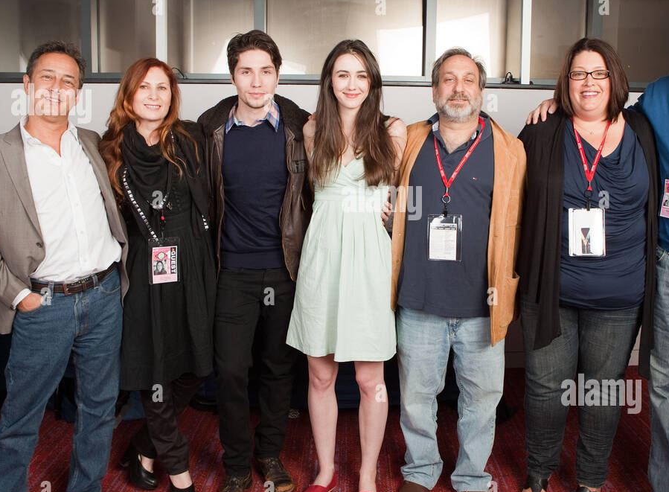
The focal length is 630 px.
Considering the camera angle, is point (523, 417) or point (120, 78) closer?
point (523, 417)

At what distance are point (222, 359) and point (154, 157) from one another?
821mm

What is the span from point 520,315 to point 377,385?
63 cm

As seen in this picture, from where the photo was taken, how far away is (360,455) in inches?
121

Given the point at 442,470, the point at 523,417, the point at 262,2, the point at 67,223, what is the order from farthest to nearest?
the point at 262,2 > the point at 523,417 > the point at 442,470 > the point at 67,223

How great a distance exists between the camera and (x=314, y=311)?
240 centimetres

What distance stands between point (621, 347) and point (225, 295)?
1530mm

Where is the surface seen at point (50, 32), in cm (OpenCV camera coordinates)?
(-190, -144, 439)

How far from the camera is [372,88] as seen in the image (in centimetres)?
240

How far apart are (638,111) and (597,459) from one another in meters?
1.39

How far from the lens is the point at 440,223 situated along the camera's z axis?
231 cm

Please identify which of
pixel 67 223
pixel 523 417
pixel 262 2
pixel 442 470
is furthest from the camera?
pixel 262 2

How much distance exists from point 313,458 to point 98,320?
1239mm

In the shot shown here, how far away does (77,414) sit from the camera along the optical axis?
2.43m

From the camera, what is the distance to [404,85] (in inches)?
164

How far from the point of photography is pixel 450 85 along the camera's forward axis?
231 cm

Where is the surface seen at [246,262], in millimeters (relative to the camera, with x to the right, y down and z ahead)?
(-337, 63, 2493)

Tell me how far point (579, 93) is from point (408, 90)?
1979mm

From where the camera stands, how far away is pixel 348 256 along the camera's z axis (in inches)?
92.4

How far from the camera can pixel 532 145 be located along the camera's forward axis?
7.72ft

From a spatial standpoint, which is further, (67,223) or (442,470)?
(442,470)

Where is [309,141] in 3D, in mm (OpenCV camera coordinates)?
(-93, -405, 2457)

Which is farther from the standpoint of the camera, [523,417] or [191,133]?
[523,417]
